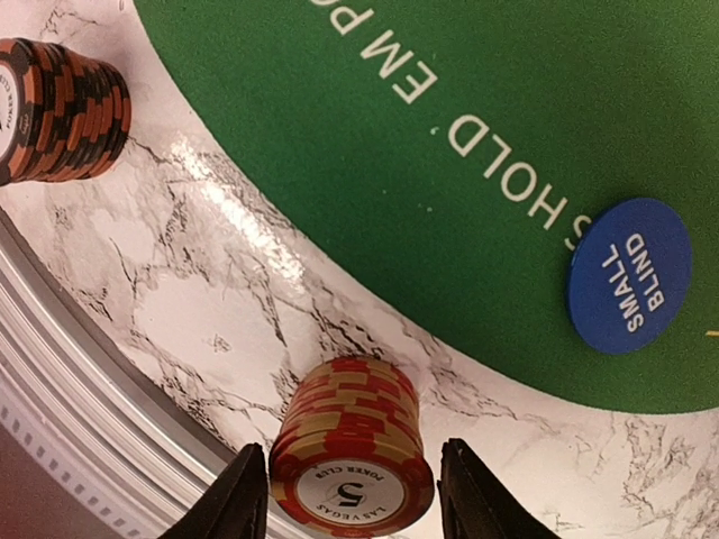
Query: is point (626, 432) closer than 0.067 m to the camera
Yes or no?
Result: No.
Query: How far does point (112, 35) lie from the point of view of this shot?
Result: Around 9.1 cm.
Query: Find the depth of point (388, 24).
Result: Around 8.4 cm.
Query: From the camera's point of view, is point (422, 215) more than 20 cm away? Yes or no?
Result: No.
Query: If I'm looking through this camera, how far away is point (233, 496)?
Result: Around 6.7 cm.
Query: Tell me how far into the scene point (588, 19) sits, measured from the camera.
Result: Around 7.7 cm.
